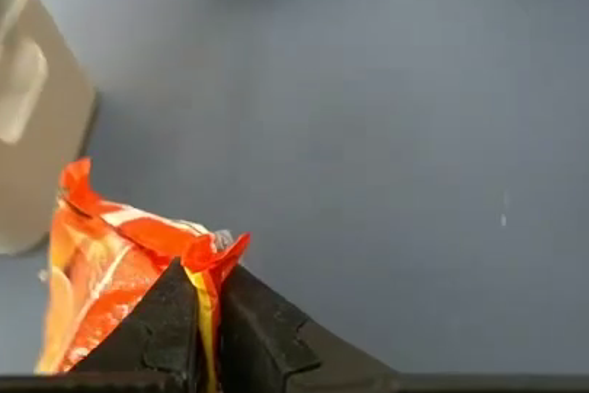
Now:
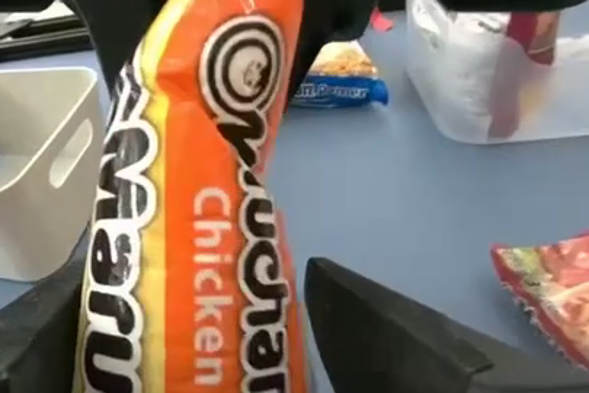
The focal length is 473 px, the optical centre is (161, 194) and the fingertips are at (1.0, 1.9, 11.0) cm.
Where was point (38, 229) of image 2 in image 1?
[7, 194]
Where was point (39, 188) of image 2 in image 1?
out of view
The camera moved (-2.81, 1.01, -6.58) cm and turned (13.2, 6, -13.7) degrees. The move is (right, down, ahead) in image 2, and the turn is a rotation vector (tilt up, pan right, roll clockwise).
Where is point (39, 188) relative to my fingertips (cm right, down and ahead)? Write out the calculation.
Same point in image 1: out of view, so can't triangulate
Estimated depth ≈ 26.4 cm
Right of the camera = (x − centre x) × depth ÷ focal length = (39 − 161) × 26.4 ÷ 473 = -6.8 cm
Down from the camera = (y − centre y) × depth ÷ focal length = (188 − 194) × 26.4 ÷ 473 = -0.3 cm
Offset = (right, down, depth) − fingertips = (-6.8, -0.3, 26.4) − (1.0, 1.9, 11.0) = (-7.8, -2.2, 15.4) cm
Is that point where the fingertips would close? no
